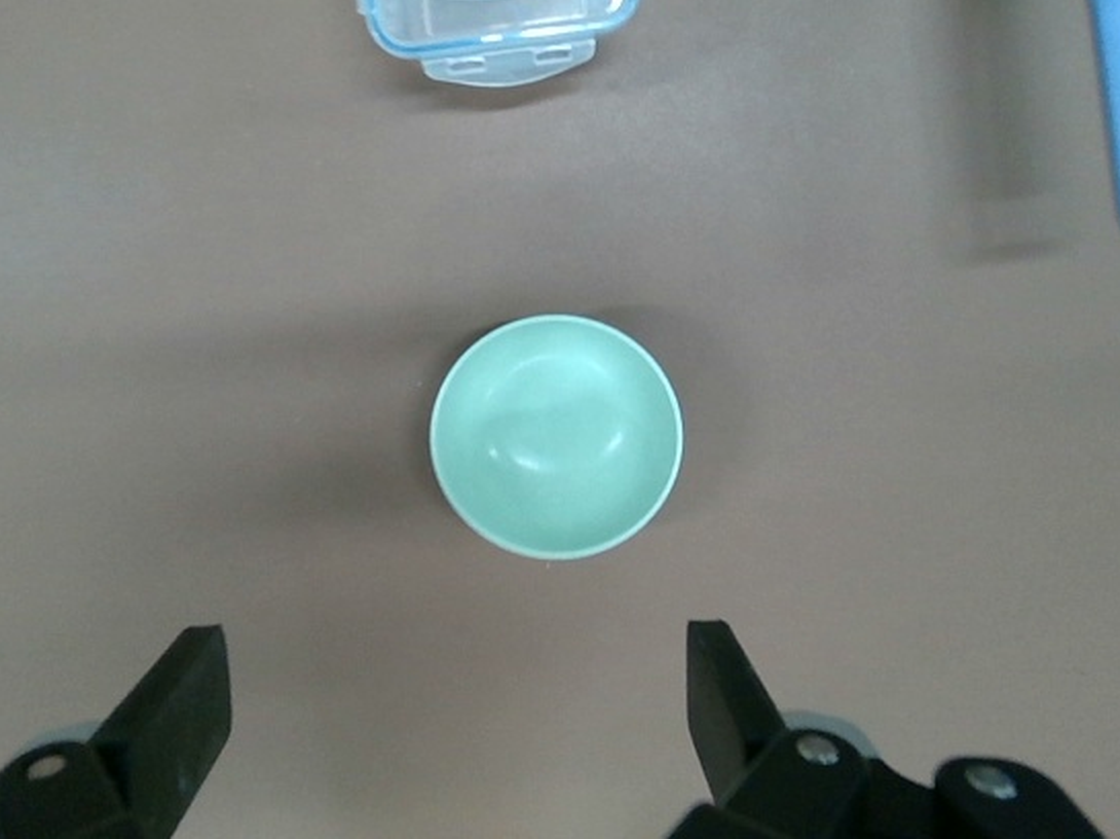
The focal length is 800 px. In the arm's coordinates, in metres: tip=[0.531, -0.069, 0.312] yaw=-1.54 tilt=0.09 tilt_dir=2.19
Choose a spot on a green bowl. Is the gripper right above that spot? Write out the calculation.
Green bowl: pixel (557, 426)
Where the gripper would land: (525, 365)
Offset right in the picture ≈ 0.018 m
Offset up in the picture ≈ -0.037 m
Picture right, in the arm's axes = (cos(yaw), sin(yaw)) = (cos(-1.54), sin(-1.54)) = (0.031, -1.000)
Picture up, in the arm's axes = (-sin(yaw), cos(yaw)) = (1.000, 0.031)
Move = offset right × picture right + offset up × picture up = 0.018 × (0.031, -1.000) + (-0.037) × (1.000, 0.031) = (-0.036, -0.019) m
Goal = tip + move = (0.531, -0.069) + (-0.036, -0.019) = (0.495, -0.088) m
Distance to move = √((-0.036)² + (-0.019)²) = 0.041 m
Lined up (within 0.02 m)? 0.041 ≥ 0.02, so no
